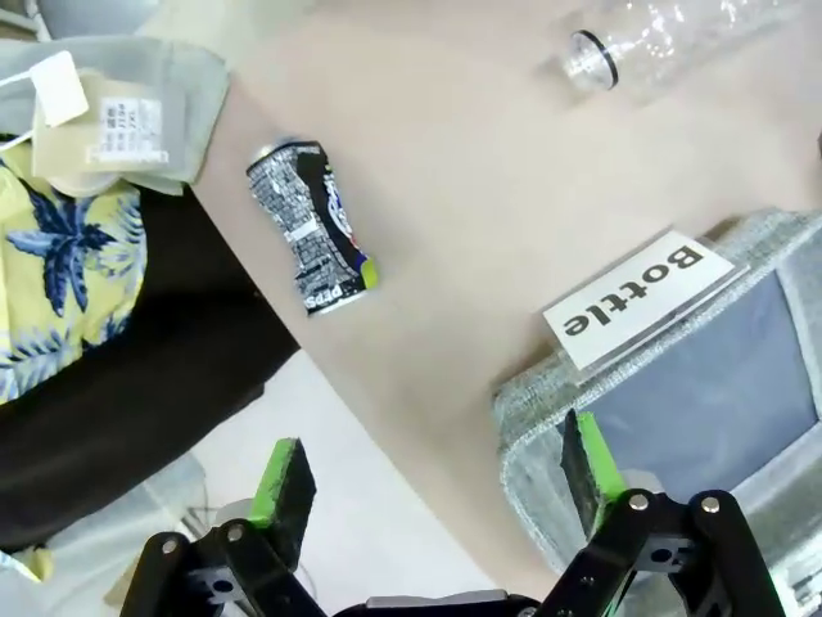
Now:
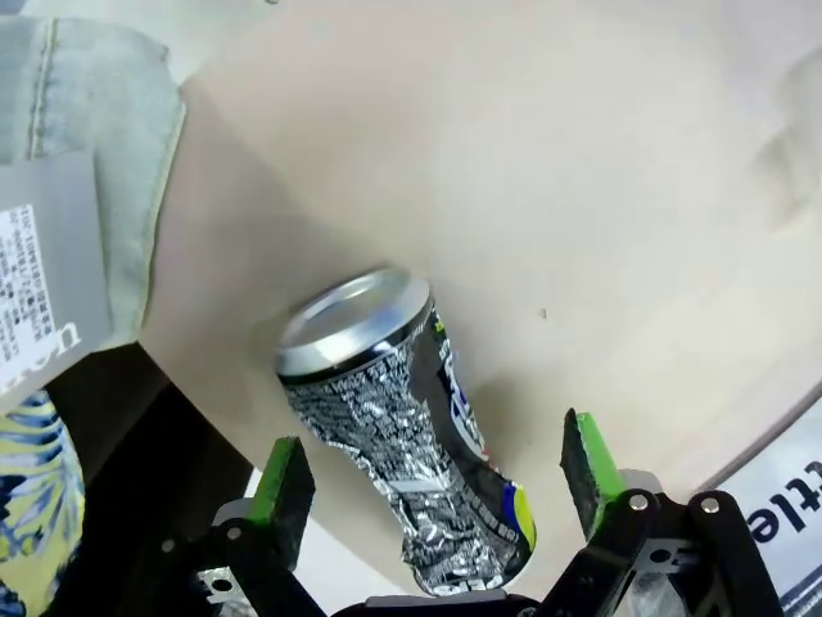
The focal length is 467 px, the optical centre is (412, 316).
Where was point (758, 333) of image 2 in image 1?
[558, 186]
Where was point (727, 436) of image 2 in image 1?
[553, 267]
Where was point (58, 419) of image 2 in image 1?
[142, 228]
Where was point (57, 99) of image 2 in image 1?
[173, 69]
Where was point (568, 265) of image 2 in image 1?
[403, 141]
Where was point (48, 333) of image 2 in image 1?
[156, 150]
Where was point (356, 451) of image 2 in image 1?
[274, 209]
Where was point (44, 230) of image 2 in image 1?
[163, 112]
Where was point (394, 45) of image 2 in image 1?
[319, 49]
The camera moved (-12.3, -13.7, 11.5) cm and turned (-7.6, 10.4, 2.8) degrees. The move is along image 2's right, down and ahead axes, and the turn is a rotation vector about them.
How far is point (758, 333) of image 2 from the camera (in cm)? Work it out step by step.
In image 1: (558, 186)
Lens distortion: too large to triangulate
Depth by eye ≈ 17.5 cm
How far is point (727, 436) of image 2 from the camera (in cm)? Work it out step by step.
In image 1: (553, 267)
Lens distortion: too large to triangulate
Depth by eye ≈ 19.2 cm
